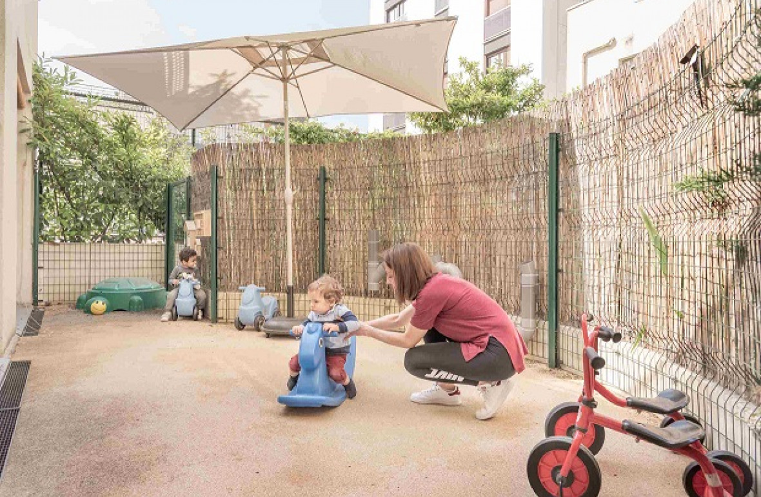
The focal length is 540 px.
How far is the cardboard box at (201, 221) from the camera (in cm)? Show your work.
Opposite edges: (202, 210), (202, 236)
Physical size ≈ 35.4 cm
Size in pixels = 236 − 210 = 26 px
Distance from the camera = focal length × physical size ÷ size in pixels = 540 × 35.4 ÷ 26 = 735.2 cm
